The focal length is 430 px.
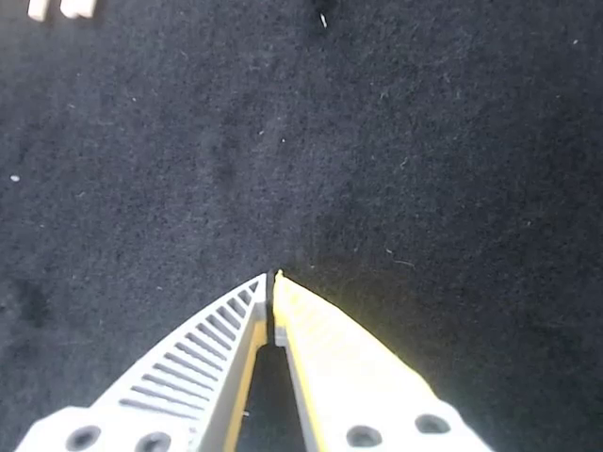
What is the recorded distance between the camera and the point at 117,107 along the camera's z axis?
14.1 centimetres

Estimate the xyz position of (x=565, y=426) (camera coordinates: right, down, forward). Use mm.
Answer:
(86, 64, 134)

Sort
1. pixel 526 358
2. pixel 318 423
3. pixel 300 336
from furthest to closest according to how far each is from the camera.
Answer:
pixel 526 358, pixel 300 336, pixel 318 423

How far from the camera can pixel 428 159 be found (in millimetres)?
140

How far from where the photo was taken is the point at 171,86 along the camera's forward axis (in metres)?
0.14

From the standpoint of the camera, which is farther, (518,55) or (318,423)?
(518,55)

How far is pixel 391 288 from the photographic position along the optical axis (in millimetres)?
137

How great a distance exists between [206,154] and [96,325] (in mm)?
65

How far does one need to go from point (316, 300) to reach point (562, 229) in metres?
0.09

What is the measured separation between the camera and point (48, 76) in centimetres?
14.2

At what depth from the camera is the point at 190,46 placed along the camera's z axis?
14.3 centimetres

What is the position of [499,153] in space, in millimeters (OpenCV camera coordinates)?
(68, -22, 141)

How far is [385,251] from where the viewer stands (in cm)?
13.8

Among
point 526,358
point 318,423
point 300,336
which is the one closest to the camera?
point 318,423

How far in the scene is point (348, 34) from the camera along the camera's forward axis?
0.471 ft

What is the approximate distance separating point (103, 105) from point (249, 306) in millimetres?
85

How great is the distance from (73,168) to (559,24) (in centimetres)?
16.8

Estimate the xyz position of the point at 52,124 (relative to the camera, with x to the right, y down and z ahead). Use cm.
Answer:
(-7.8, -3.1, 14.1)

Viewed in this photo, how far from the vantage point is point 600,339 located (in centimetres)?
13.6

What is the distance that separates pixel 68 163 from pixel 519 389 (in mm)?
161

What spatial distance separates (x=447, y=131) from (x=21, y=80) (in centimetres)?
14.2

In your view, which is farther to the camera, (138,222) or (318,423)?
(138,222)
